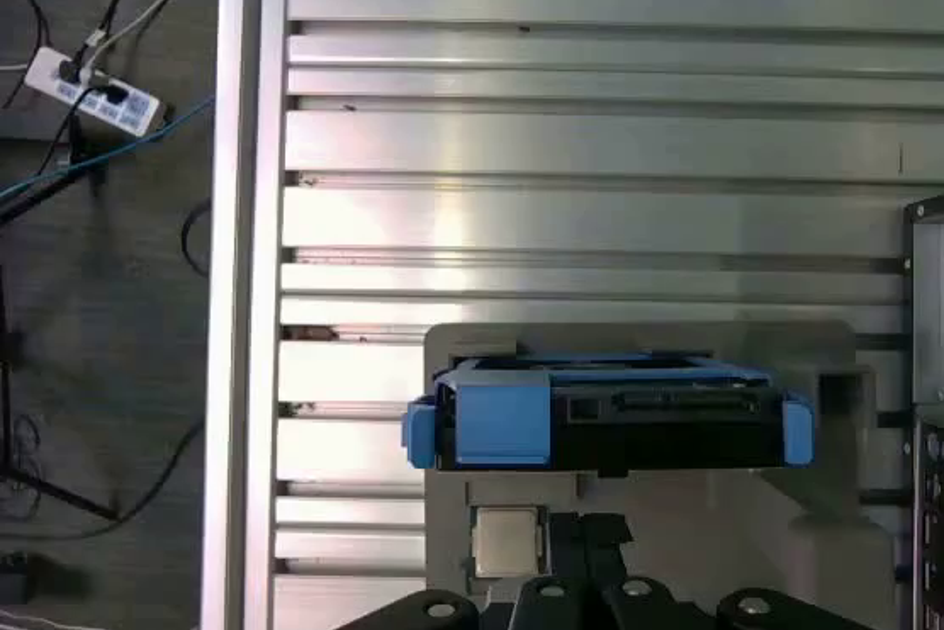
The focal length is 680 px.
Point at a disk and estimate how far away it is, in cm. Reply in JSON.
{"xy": [612, 411], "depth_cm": 19.1}
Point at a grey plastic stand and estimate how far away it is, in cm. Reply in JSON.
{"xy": [815, 517], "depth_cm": 21.1}
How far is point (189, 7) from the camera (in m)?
1.204
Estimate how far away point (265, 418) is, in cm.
34.5
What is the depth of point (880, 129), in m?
0.351
